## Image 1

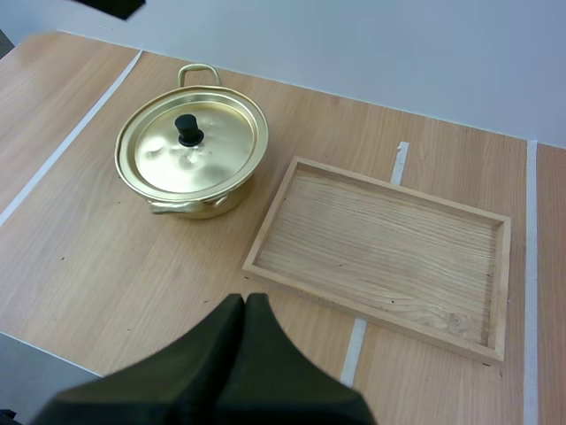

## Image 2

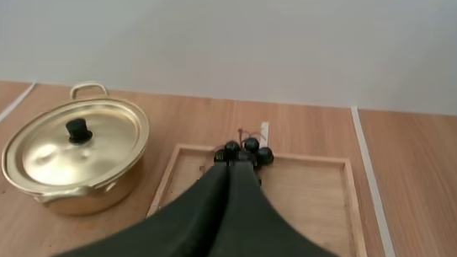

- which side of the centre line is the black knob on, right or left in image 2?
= left
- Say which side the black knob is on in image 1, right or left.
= left
